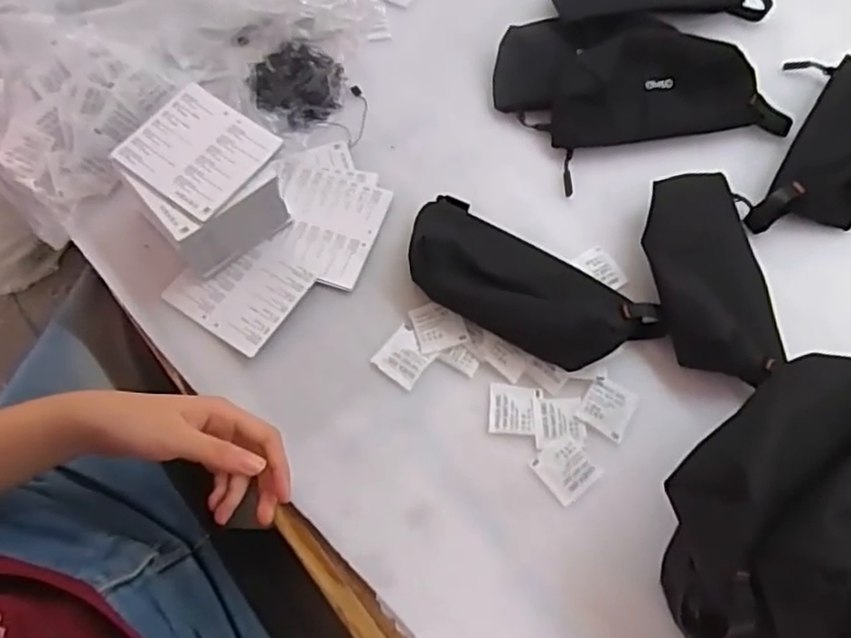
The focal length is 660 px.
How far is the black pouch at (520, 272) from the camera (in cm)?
52.1
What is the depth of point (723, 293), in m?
0.517
